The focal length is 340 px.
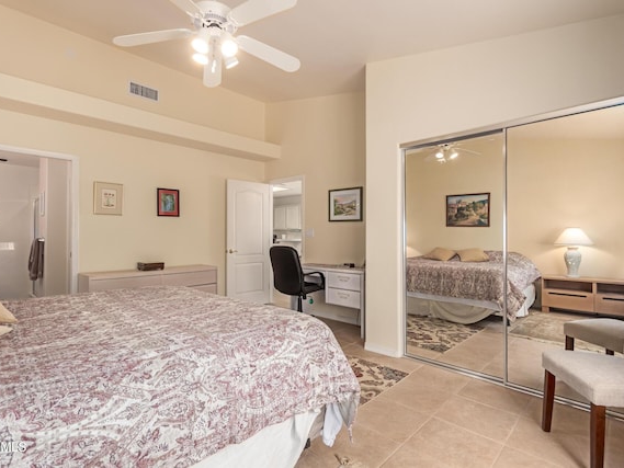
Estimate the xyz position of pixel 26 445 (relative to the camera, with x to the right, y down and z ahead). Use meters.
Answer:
(-0.75, 0.55, 0.86)

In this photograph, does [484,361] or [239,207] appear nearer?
[484,361]

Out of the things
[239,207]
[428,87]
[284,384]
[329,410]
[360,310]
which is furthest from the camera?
[239,207]

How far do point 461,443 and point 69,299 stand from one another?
258 cm

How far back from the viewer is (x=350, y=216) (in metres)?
4.42

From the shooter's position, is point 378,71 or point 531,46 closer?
point 531,46

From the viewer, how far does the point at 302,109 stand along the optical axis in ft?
16.0

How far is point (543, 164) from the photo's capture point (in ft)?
8.68

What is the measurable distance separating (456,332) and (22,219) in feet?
23.6

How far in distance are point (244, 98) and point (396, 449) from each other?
471 centimetres

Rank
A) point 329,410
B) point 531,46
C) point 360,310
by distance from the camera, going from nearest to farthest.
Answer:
1. point 329,410
2. point 531,46
3. point 360,310

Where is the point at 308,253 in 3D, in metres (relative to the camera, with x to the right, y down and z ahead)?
(-0.05, 0.28, 4.84)

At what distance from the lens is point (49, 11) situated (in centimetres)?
298

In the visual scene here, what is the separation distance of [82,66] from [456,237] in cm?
410

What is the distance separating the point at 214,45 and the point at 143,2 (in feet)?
3.94

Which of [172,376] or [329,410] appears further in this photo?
[329,410]

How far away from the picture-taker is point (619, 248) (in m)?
2.36

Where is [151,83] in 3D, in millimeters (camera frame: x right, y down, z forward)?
(-1916, -1794, 4004)

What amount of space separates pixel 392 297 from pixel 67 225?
3.51 m

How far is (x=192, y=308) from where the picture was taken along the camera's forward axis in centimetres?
196

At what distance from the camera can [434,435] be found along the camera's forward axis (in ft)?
6.77

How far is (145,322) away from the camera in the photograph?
1.66 metres

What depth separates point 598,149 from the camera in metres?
2.44
